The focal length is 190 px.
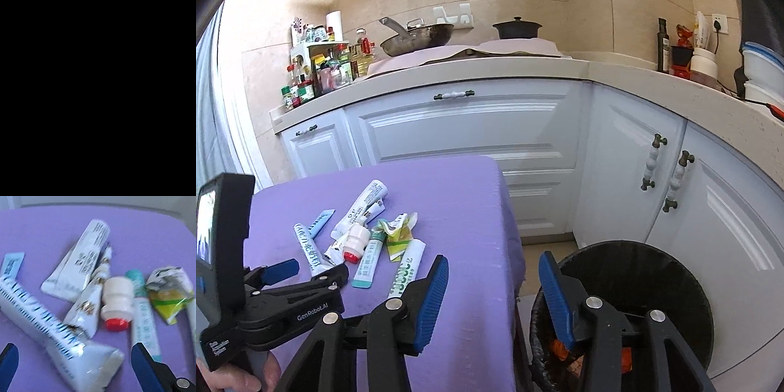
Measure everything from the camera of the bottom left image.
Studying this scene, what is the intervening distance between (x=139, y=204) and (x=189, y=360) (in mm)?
593

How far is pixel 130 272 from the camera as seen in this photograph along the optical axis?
0.17 metres

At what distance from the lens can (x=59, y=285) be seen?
165 millimetres

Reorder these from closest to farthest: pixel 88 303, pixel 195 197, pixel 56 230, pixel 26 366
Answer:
1. pixel 26 366
2. pixel 88 303
3. pixel 56 230
4. pixel 195 197

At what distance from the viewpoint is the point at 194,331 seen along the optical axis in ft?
0.45

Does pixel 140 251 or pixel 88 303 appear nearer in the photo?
pixel 88 303

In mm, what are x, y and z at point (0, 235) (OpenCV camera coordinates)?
(-139, -87, 233)

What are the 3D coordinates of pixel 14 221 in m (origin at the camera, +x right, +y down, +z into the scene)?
(-0.131, -0.117, 0.260)

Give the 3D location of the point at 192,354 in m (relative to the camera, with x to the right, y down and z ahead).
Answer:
(0.079, 0.049, 0.134)

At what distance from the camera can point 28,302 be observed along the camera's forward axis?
0.11 meters

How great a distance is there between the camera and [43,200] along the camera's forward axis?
0.56m

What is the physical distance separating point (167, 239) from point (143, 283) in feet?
0.40

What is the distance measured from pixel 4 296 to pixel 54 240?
0.14 m

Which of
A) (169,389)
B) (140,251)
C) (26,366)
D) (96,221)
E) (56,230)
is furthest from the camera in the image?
(56,230)

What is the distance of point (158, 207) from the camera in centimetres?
60.1

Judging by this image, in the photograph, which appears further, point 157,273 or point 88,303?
point 157,273

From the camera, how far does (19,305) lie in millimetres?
109

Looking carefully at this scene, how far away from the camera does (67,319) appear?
0.13 meters

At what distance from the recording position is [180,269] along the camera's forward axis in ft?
0.51

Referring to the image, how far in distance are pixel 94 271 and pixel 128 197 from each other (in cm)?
51.6

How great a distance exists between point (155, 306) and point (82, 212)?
20.7 cm

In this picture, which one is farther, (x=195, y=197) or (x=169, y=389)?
(x=195, y=197)
